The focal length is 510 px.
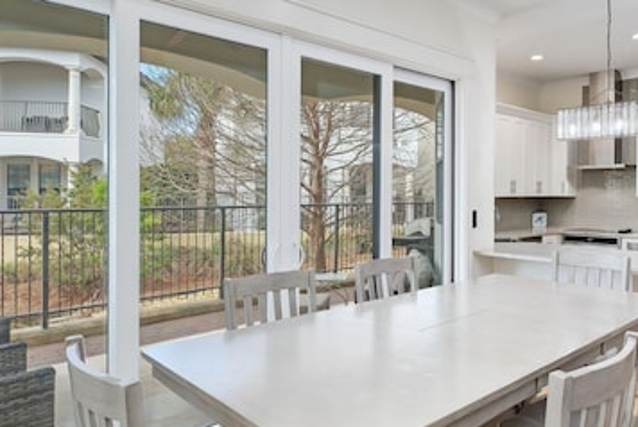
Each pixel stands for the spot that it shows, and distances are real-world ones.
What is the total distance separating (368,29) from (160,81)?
4.32 ft

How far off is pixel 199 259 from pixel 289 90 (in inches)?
40.4

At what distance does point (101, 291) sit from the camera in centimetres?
242

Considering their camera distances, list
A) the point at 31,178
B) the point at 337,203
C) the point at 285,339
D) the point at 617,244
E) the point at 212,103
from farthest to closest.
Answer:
1. the point at 617,244
2. the point at 337,203
3. the point at 212,103
4. the point at 31,178
5. the point at 285,339

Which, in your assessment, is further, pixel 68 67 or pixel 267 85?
pixel 267 85

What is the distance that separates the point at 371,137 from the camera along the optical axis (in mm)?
3367

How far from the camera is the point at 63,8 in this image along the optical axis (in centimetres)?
226

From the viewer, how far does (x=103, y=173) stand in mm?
2379

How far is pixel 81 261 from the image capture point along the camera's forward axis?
2383 millimetres

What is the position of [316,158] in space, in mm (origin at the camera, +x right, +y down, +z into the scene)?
(0, -330, 3060)

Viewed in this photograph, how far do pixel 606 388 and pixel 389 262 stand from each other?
5.43ft

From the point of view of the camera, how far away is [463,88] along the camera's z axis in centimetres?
381

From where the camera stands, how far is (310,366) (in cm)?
153

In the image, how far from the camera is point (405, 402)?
1247mm

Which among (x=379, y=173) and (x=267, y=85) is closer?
(x=267, y=85)

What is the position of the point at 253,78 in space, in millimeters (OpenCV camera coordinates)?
(-335, -730, 2777)

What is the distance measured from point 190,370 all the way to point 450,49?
119 inches

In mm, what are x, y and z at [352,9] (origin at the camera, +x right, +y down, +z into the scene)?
(213, -1238, 3042)

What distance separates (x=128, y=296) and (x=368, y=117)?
5.92 ft

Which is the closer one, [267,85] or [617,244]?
[267,85]

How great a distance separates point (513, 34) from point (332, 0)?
2272 millimetres

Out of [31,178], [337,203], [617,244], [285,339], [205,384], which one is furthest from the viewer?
[617,244]

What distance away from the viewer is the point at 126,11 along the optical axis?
7.63ft
